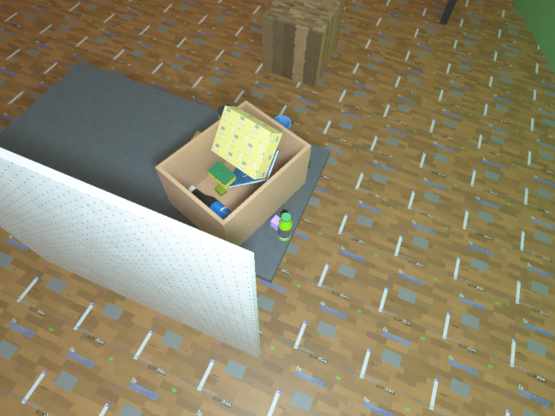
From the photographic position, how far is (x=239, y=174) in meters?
1.35

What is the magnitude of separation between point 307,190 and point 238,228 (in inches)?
13.93

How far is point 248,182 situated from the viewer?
128.4 cm

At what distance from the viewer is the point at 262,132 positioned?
114.3cm

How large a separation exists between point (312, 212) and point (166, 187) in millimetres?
1131

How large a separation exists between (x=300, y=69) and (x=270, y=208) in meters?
1.70

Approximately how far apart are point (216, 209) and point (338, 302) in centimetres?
98.0

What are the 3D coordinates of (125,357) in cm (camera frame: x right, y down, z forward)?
(-71.3, 70.1, 178.2)

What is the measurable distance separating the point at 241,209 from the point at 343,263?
1104 millimetres

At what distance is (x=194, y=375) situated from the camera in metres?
1.75

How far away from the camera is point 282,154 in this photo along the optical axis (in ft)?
4.44

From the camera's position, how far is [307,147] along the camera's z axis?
120.9cm

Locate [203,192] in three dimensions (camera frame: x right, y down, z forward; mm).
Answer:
(-272, -57, 1366)

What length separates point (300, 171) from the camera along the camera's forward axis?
50.51 inches

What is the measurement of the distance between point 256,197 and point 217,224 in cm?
13.8

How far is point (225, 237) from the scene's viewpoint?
1.13 m

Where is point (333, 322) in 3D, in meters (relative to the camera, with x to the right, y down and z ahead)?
(0.288, 0.581, 1.882)

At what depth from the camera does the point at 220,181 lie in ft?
4.29
